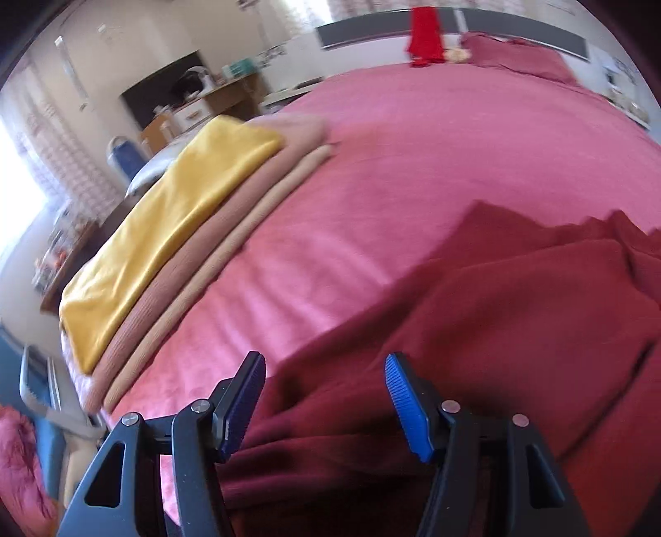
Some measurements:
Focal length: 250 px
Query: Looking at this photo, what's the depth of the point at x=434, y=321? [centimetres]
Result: 14.0 cm
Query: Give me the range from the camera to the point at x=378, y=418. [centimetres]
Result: 11.8 cm
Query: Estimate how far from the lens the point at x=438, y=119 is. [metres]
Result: 0.317 m
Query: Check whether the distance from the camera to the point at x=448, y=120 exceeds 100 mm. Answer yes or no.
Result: yes
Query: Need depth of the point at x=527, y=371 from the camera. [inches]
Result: 4.2 in
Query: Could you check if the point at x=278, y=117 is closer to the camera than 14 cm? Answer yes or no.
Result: no
